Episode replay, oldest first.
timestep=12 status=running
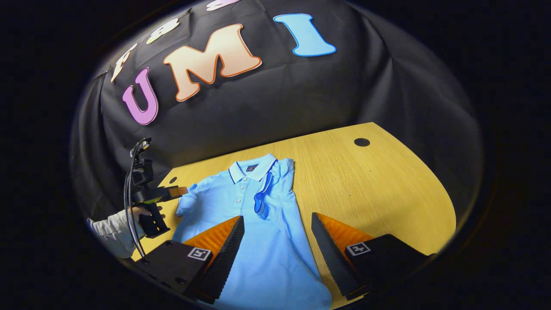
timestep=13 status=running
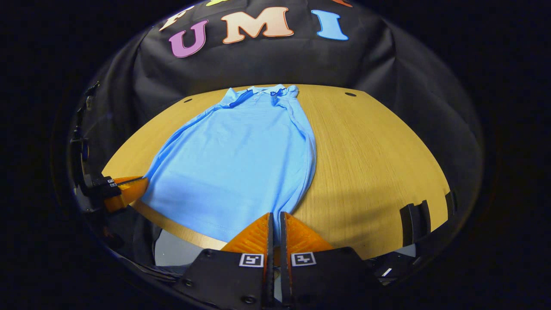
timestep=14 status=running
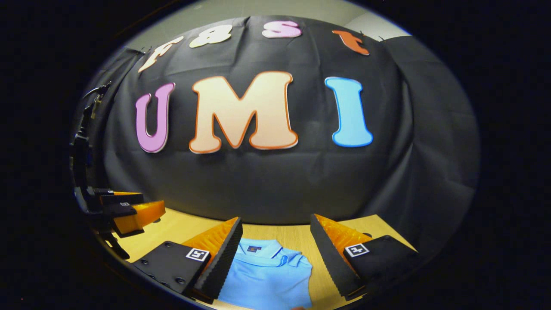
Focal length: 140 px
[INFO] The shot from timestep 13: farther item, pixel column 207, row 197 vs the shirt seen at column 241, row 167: The shirt seen at column 241, row 167.
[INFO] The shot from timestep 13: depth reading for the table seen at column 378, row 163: 0.198 m.
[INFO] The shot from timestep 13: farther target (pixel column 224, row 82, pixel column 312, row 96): Pixel column 224, row 82.
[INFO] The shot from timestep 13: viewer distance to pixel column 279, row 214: 0.144 m.
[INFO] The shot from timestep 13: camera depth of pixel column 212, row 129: 0.306 m.
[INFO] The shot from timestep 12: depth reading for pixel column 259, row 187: 0.365 m.
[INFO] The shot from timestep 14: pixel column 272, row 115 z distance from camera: 0.401 m.
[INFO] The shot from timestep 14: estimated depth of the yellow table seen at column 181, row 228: 0.375 m.
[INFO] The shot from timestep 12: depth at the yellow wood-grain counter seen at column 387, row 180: 0.247 m.
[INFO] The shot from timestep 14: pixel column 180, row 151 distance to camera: 0.404 m.
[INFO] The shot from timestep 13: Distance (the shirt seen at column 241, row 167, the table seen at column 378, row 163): 0.244 m.
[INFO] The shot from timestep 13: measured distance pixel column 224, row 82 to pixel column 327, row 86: 0.570 m.
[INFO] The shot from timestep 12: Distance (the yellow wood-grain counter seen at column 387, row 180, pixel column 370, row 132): 0.278 m.
